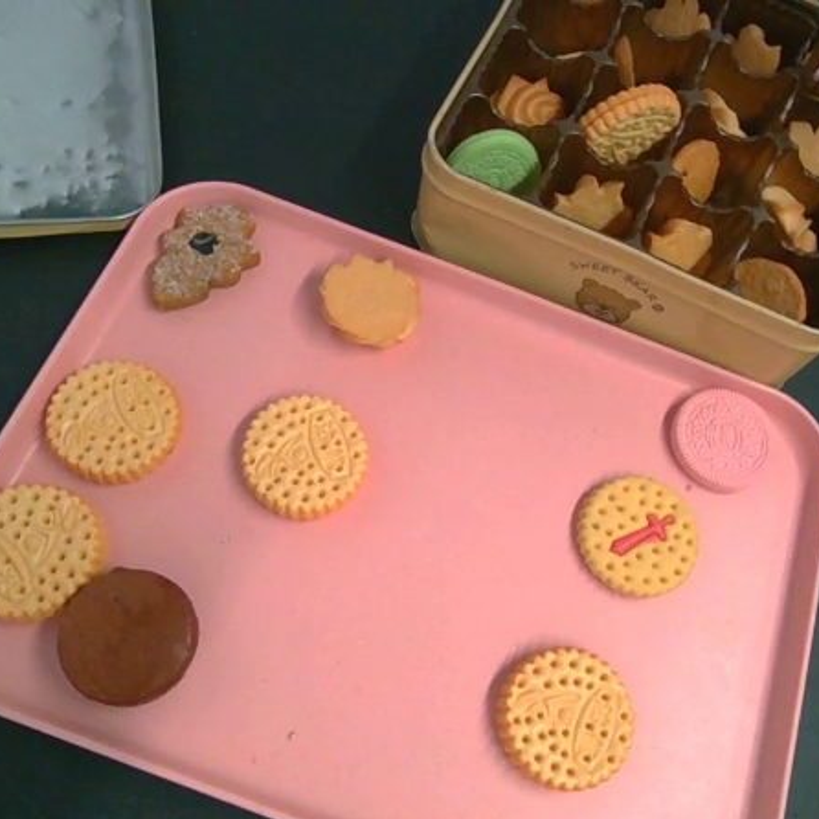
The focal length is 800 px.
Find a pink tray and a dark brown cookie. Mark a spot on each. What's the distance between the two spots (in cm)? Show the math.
Pink tray: at (373, 606), depth ≈ 28.9 cm
Dark brown cookie: at (129, 616), depth ≈ 26.0 cm
Offset in the image plane ≈ 7.7 cm
Depth offset = 28.9 - 26.0 = 2.9 cm
Straight-line distance = √(offset in the image plane² + depth offset²) = √(7.7² + 2.9²) = 8.2 cm
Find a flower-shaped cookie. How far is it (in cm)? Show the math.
Position in the image: (210, 252)
Opposite edges: (156, 262), (254, 247)
Span in the image = √((254 - 156)² + (262 - 247)²) = 99 px
Physical span ≈ 3.9 cm
Depth = focal length × physical span / span in the image = 800 × 3.9 / 99 = 31.5 cm
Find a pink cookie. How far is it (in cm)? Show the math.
Position in the image: (718, 441)
Opposite edges: (718, 390), (718, 491)
Span in the image = 491 - 390 = 101 px
Physical span ≈ 4.4 cm
Depth = focal length × physical span / span in the image = 800 × 4.4 / 101 = 34.9 cm
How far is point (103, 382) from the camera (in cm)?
29.5
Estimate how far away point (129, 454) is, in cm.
28.7
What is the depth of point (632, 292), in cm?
32.0
